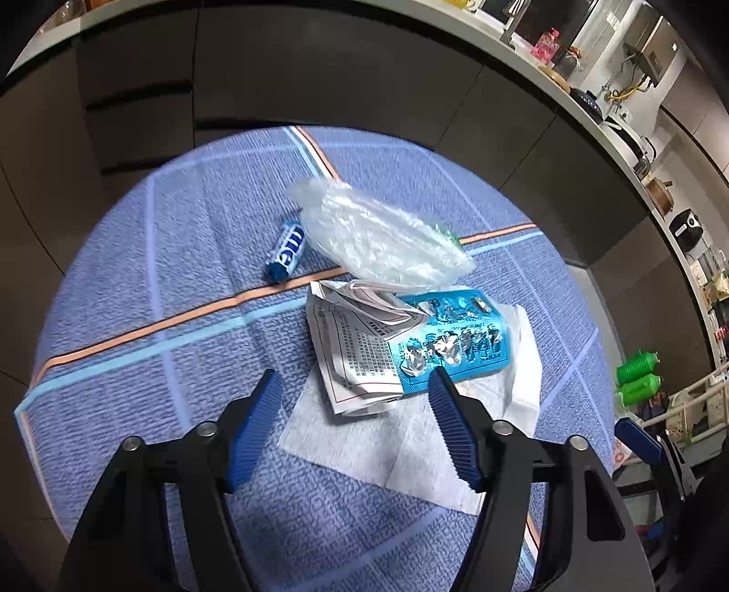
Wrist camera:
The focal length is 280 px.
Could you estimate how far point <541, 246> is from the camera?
12.0 inches
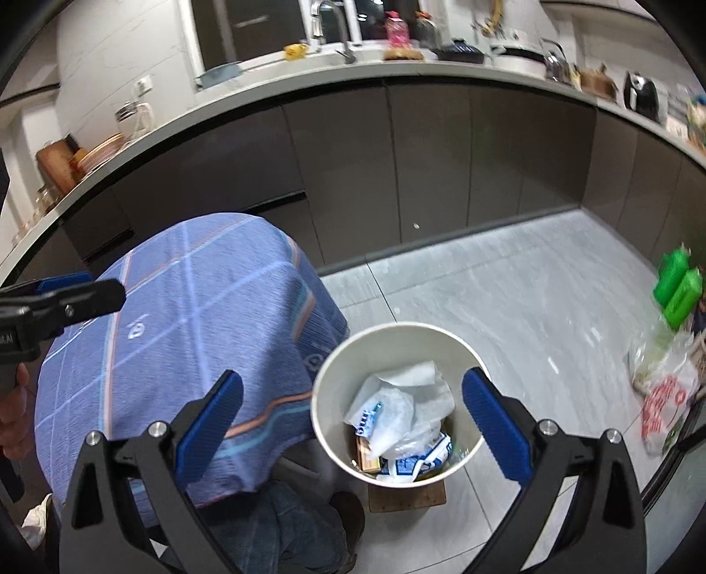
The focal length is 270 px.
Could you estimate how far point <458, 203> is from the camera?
41.5 inches
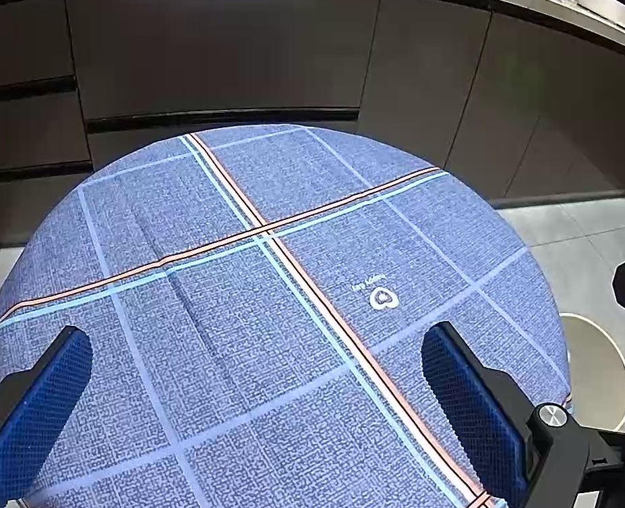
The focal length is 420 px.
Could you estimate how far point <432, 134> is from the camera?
43.6 inches
